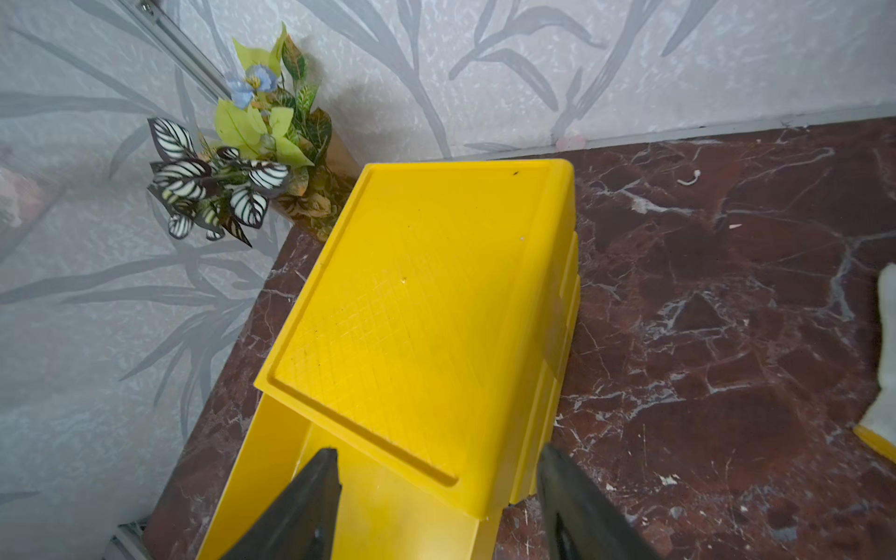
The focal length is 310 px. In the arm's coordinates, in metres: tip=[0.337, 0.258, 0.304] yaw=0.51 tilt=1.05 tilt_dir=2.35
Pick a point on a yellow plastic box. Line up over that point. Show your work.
Yellow plastic box: pixel (412, 372)
Spot straight below the gripper: (503, 469)
Gap right in the picture ~ -0.051 m
Gap up in the picture ~ 0.048 m
Picture right, in the arm's axes = (cos(yaw), sin(yaw)) = (cos(0.51), sin(0.51)) = (0.873, 0.488)
Picture up, in the arm's axes = (-sin(yaw), cos(yaw)) = (-0.488, 0.873)
Move = gap right * picture right + gap up * picture up = -0.051 * (0.873, 0.488) + 0.048 * (-0.488, 0.873) = (-0.068, 0.017) m
Goal = tip + move = (0.337, 0.258) + (-0.068, 0.017) = (0.269, 0.275) m
Length of the move = sqrt((-0.068)**2 + 0.017**2) = 0.070 m
Lined up before the move (within 0.02 m)? 0.070 >= 0.02, so no
